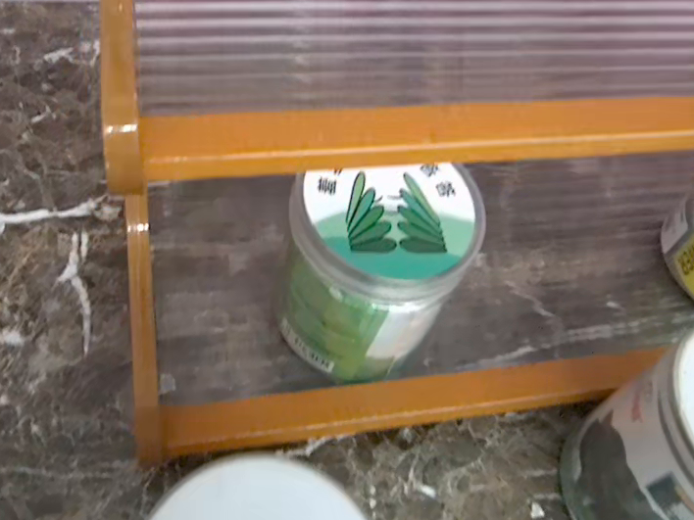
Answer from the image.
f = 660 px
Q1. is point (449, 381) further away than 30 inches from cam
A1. No

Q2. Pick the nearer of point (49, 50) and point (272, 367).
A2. The nearer one is point (272, 367).

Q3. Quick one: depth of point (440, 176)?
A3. Close to 11.6 inches.

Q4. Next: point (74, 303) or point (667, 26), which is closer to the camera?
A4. Point (667, 26) is in front.

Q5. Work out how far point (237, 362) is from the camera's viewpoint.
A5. Close to 13.3 inches.

